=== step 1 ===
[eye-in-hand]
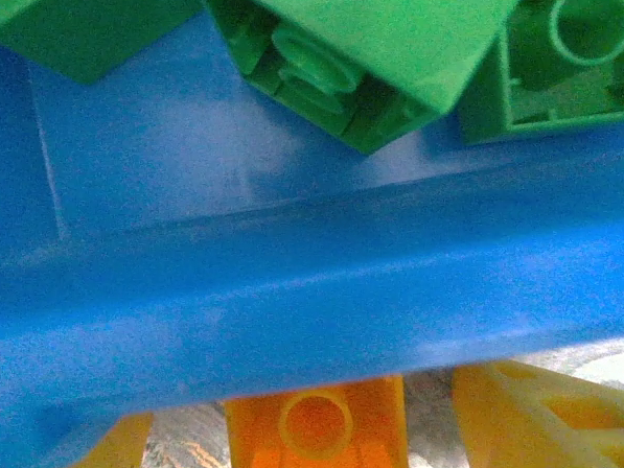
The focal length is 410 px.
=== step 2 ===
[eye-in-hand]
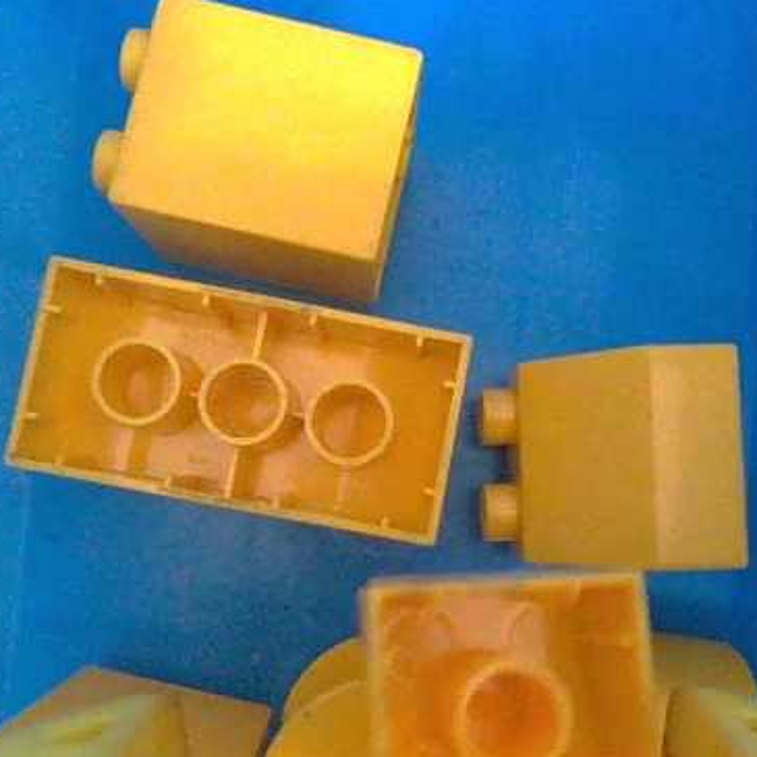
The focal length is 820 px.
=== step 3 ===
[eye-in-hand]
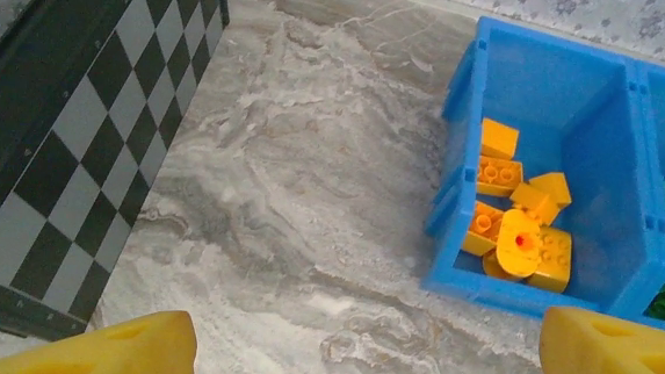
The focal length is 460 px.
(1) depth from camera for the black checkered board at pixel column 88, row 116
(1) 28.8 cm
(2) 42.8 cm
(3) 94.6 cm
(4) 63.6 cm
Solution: 1
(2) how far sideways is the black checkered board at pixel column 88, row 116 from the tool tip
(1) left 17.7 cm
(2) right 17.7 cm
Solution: 1
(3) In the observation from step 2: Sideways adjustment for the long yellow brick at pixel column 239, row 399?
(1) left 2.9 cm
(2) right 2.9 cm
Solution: 1
